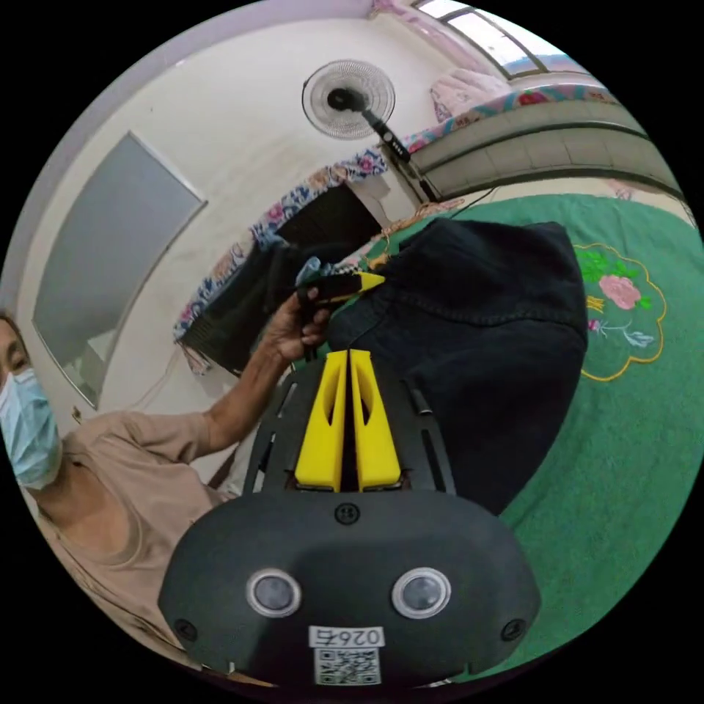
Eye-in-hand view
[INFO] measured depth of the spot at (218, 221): 95 cm
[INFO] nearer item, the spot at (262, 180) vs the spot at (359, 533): the spot at (359, 533)
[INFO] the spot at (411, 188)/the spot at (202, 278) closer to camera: the spot at (202, 278)
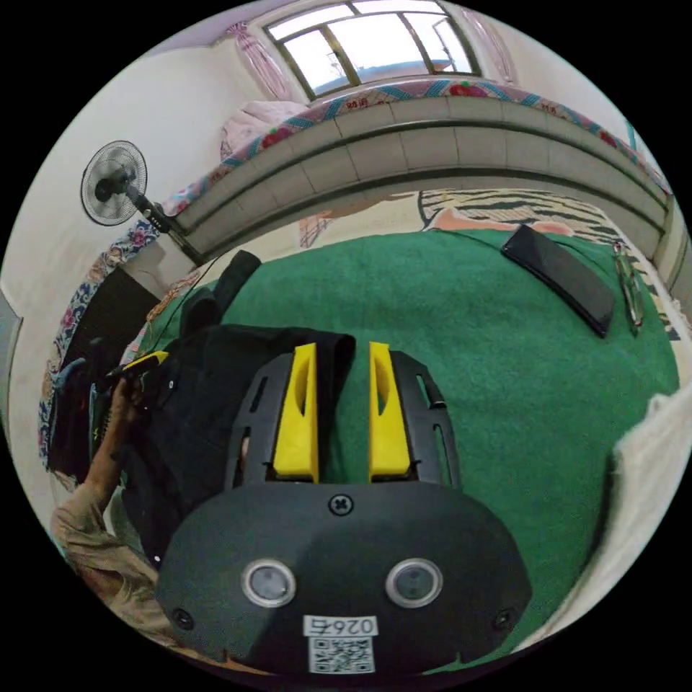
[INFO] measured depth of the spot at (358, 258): 31 cm
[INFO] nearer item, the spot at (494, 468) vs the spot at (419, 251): the spot at (494, 468)
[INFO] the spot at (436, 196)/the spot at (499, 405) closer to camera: the spot at (499, 405)
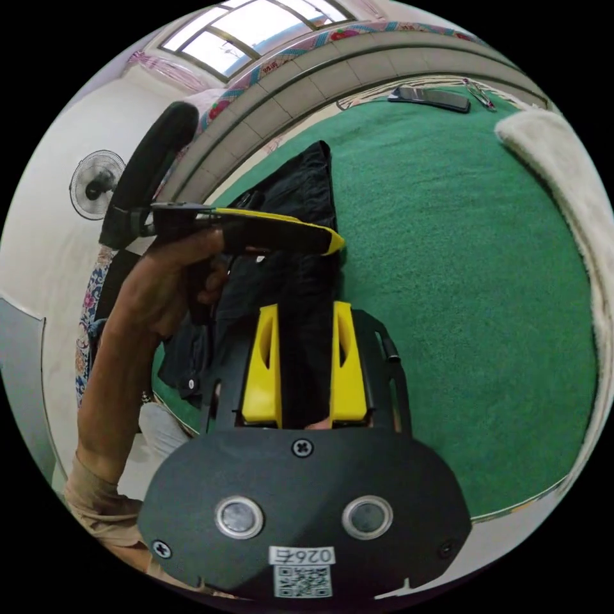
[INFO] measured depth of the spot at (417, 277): 15 cm
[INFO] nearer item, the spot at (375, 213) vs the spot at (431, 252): the spot at (431, 252)
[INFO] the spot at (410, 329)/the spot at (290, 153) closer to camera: the spot at (410, 329)
